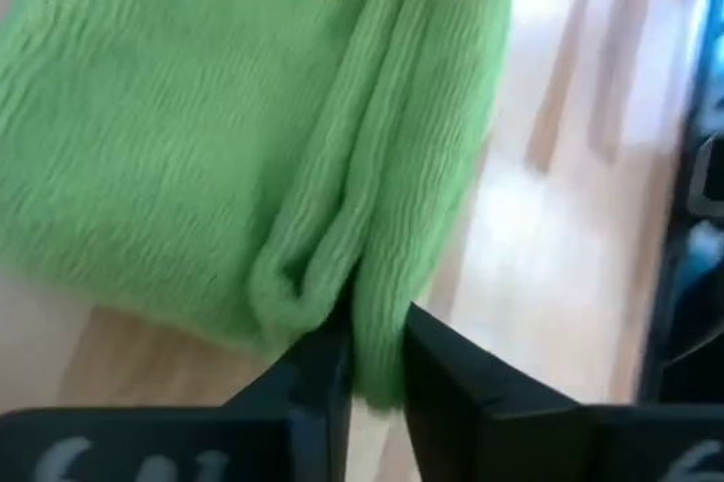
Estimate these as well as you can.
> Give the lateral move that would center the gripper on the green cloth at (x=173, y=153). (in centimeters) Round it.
My estimate is 4 centimeters to the left.
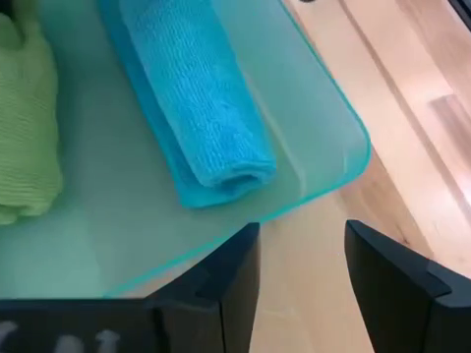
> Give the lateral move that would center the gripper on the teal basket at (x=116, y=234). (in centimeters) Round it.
My estimate is 9 centimeters to the left.
